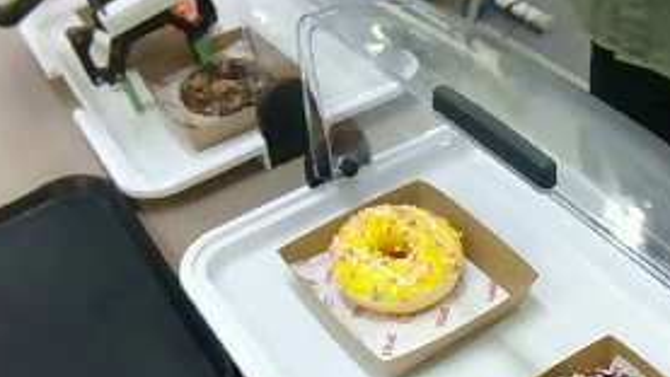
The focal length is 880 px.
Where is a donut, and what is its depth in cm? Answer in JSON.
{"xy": [393, 252], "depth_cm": 62.6}
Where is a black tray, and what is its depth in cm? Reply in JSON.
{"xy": [39, 361], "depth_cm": 61.6}
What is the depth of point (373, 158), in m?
0.716
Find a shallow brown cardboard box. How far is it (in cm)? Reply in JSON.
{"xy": [206, 131], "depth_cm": 76.9}
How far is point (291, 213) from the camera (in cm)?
67.5
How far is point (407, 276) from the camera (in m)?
0.598
